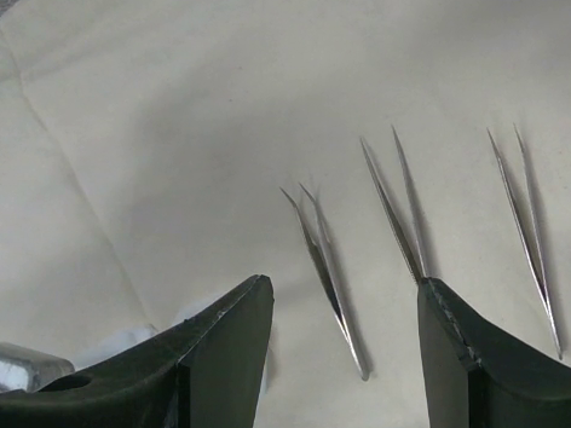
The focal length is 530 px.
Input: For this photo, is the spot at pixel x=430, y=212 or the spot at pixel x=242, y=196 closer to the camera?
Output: The spot at pixel x=430, y=212 is closest.
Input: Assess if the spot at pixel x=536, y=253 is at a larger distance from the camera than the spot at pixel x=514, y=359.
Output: Yes.
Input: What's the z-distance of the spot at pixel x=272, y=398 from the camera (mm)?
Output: Roughly 336 millimeters from the viewpoint.
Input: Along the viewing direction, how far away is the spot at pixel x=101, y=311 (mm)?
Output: That's 378 millimeters.
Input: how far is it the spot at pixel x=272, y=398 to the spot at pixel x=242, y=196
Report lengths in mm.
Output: About 133 millimeters.
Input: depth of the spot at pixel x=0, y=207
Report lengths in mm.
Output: 386 millimeters, roughly.
